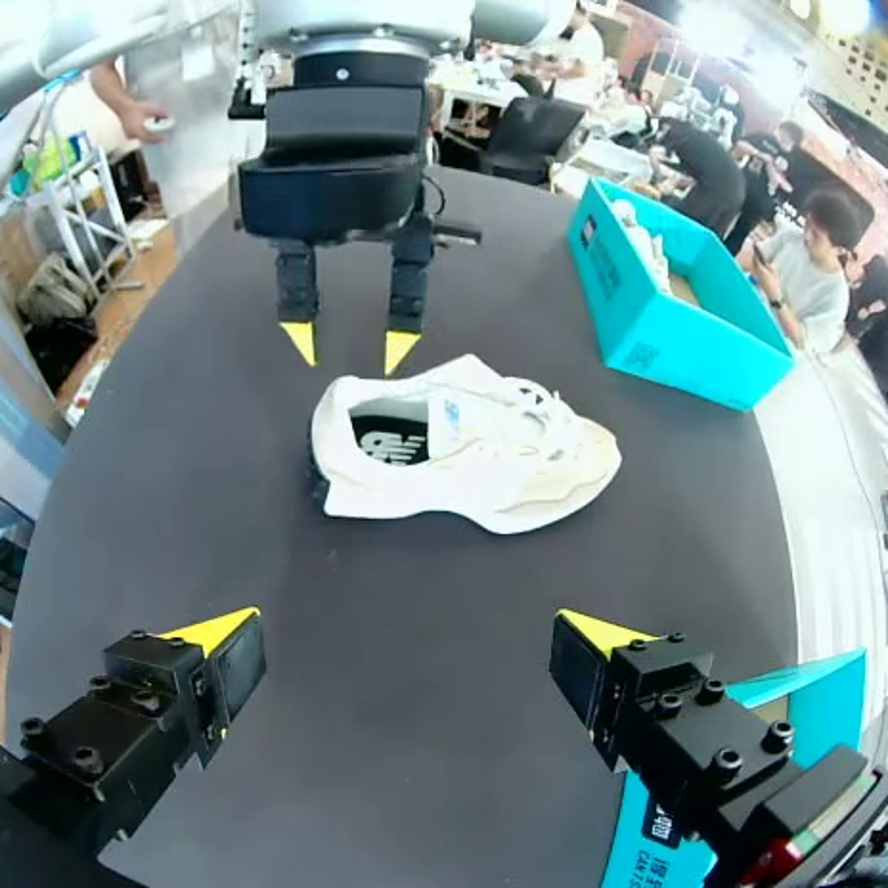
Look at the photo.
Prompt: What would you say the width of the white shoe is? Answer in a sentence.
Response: The white shoe is approximately 0.131 metres in width.

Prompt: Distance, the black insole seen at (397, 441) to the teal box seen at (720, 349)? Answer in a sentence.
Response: The distance from the black insole seen at (397, 441) to the teal box seen at (720, 349) is 0.444 metres.

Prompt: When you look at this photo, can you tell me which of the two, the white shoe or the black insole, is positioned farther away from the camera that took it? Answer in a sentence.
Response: Of the white shoe and the black insole, the one farther from the camera is the black insole.

